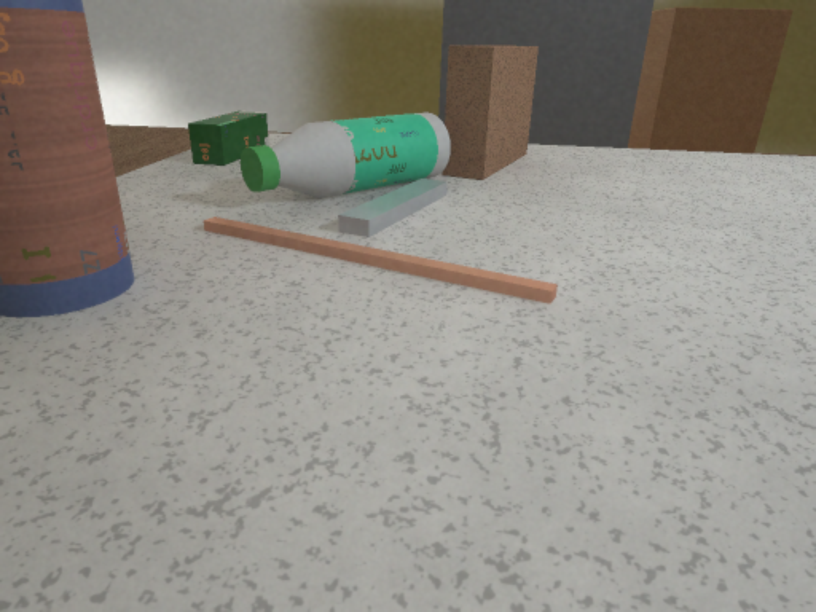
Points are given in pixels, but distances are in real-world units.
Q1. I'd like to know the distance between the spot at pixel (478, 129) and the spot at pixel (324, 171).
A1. 15.4 cm

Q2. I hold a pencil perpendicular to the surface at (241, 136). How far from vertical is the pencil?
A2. 90°

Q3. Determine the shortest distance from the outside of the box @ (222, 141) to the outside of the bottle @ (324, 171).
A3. 11.8 cm

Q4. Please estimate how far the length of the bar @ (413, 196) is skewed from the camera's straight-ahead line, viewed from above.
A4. 26°

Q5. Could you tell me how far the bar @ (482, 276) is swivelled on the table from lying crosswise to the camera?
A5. 27°

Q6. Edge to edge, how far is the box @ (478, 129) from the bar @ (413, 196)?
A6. 6.4 cm

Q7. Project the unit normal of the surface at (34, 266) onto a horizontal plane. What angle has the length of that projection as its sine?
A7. 90°

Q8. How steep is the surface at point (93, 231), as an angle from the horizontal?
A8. 90°

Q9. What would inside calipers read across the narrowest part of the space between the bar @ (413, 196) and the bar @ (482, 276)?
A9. 3.1 cm

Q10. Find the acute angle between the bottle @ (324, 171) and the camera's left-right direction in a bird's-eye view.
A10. 44°

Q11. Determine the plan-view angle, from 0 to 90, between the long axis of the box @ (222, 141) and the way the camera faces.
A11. 10°

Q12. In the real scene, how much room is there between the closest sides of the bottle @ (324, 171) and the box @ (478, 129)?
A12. 1.5 cm

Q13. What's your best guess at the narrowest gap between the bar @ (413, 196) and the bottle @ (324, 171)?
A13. 1.3 cm

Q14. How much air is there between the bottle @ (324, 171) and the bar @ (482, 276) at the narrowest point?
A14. 4.2 cm

